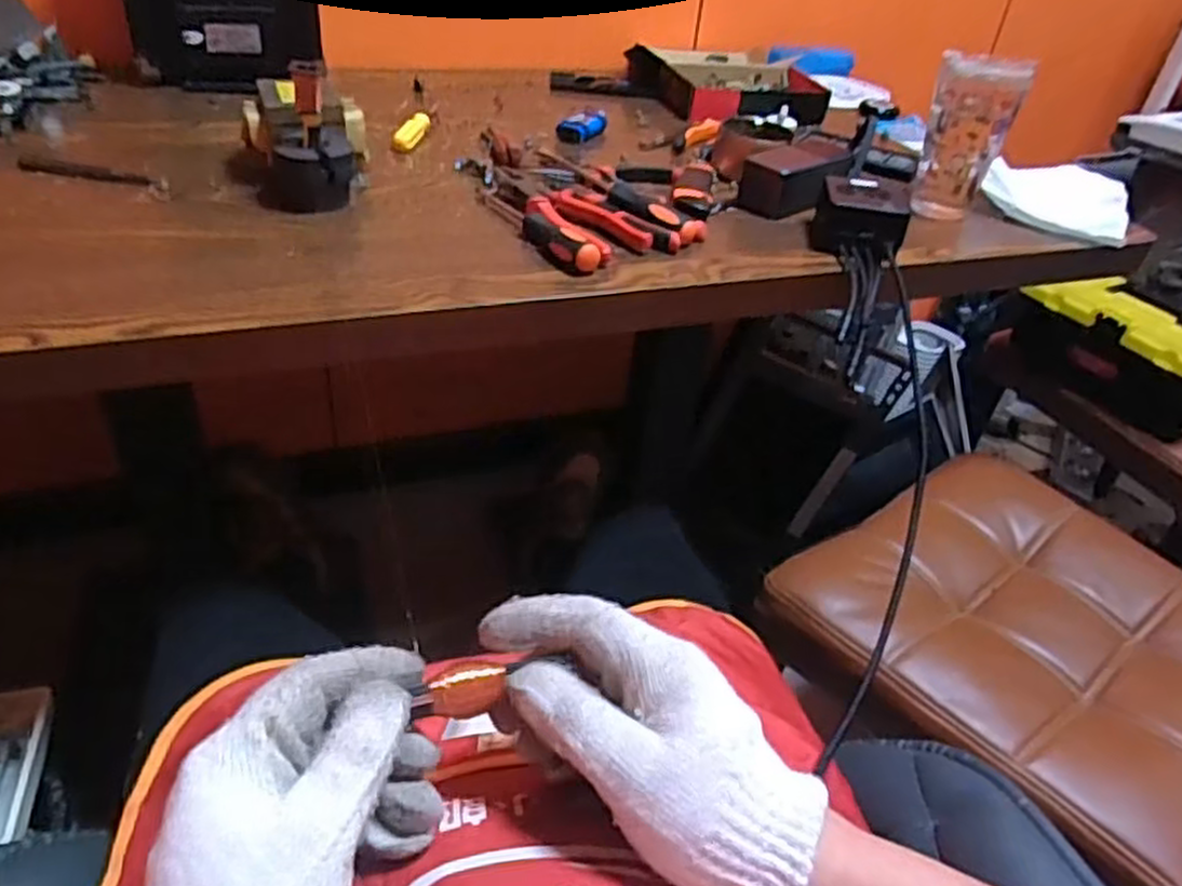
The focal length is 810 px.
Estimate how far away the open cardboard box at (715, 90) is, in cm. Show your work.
Edges: (627, 76), (831, 95)
True size ≈ 27.8 cm
Size in the image = √((831 - 627)² + (95 - 76)²) = 205 px
Depth = focal length · true size / size in the image = 810 · 27.8 / 205 = 109.8 cm
